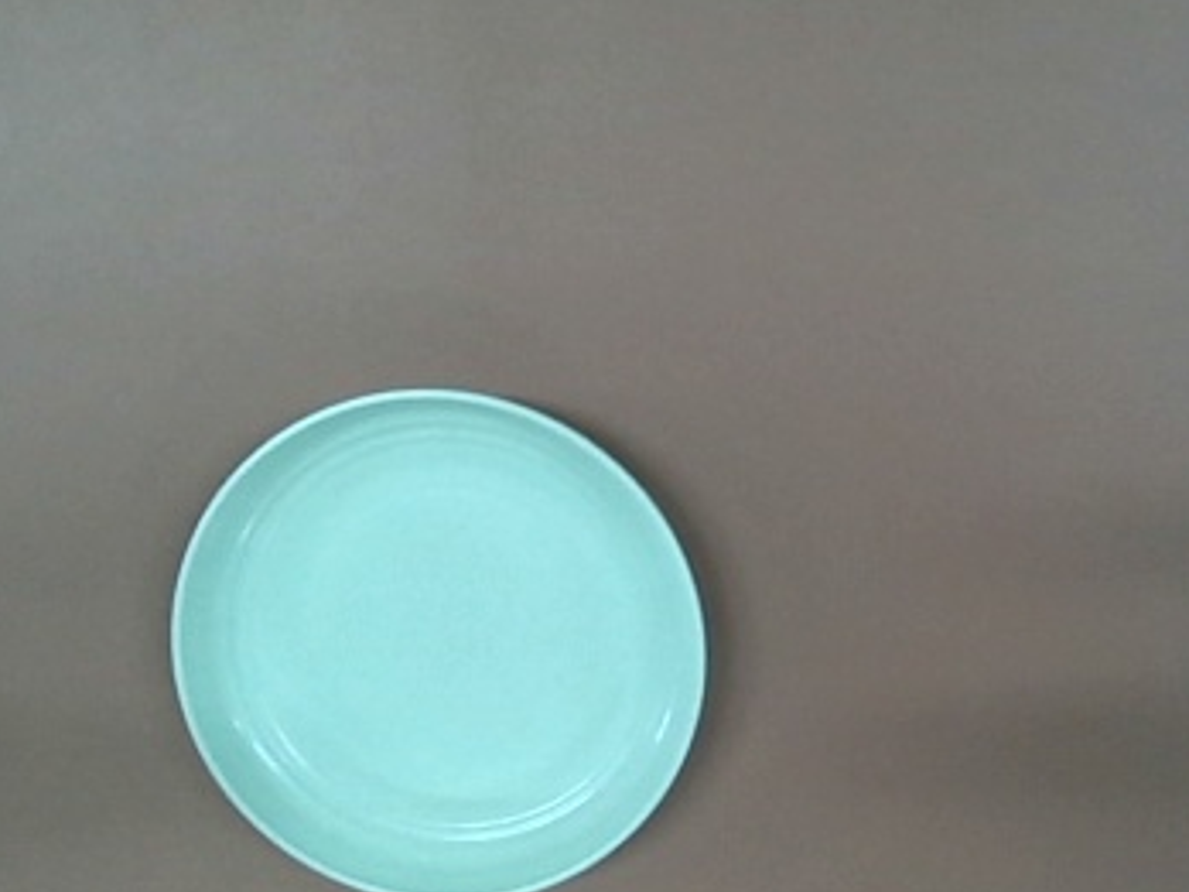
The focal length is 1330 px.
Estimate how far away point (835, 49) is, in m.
0.467
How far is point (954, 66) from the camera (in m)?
0.468
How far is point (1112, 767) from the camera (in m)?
0.517
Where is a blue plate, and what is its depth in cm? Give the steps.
Pixel: (442, 630)
Edge pixels: (172, 645), (702, 645)
Size in the image = 702 - 172 = 530 px
Actual size ≈ 19.7 cm
Depth = focal length * actual size / size in the image = 1330 * 19.7 / 530 = 49.4 cm
